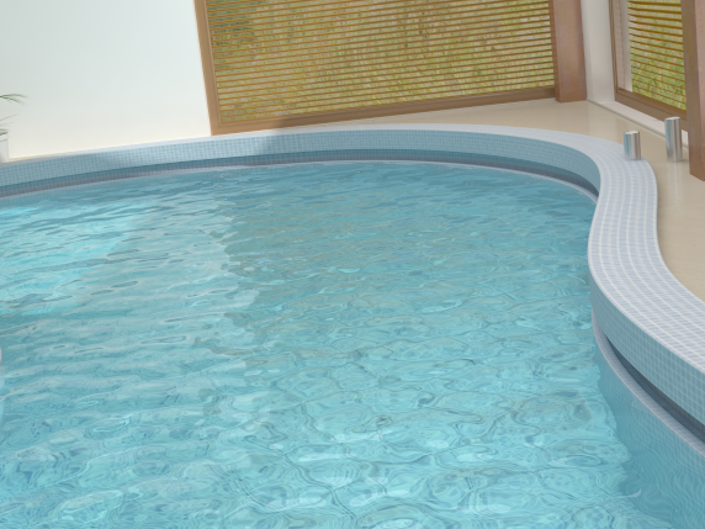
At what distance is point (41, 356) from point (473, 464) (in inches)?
112

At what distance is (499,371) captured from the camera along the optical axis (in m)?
5.11

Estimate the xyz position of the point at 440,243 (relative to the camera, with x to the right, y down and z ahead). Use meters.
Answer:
(0.61, -0.15, 7.60)

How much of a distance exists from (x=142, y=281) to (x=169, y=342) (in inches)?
58.2

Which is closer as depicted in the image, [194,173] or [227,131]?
[194,173]

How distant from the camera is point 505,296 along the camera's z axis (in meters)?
6.24

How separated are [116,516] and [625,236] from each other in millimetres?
3164

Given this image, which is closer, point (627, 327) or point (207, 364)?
point (627, 327)

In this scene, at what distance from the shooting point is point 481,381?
5010 mm

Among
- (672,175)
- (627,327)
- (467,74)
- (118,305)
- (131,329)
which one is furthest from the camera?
(467,74)

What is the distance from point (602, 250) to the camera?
223 inches

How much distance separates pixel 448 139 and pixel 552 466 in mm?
6758

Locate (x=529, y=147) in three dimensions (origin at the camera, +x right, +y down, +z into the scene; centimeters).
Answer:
(154, -102, 959)

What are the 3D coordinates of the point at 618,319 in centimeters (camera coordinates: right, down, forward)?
(113, 23, 478)

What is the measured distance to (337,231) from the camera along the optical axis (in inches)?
328

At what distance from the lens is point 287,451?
14.7 feet

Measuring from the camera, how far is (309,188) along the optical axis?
1023 cm

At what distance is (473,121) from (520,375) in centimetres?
686

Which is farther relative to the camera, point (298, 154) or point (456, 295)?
point (298, 154)

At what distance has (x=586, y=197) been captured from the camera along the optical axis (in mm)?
8531

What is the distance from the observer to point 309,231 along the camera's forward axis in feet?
27.6

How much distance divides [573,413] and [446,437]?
540mm

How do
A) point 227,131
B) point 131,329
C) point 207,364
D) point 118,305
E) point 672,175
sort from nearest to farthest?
1. point 207,364
2. point 131,329
3. point 118,305
4. point 672,175
5. point 227,131
